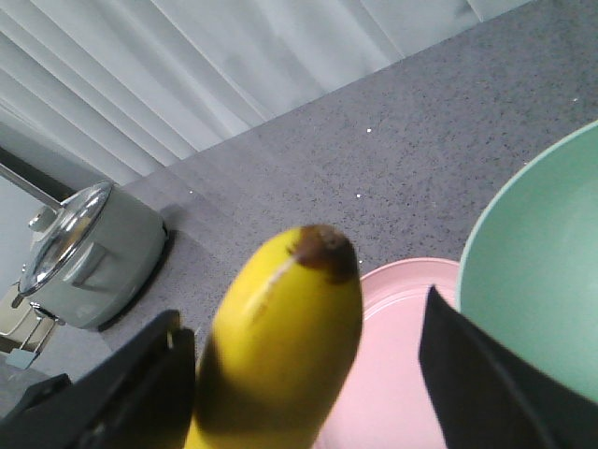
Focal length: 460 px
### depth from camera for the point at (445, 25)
61.1 cm

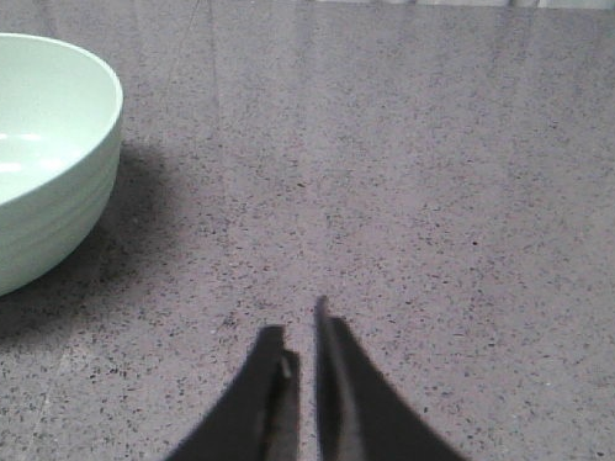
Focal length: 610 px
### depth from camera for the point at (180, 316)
34.2 cm

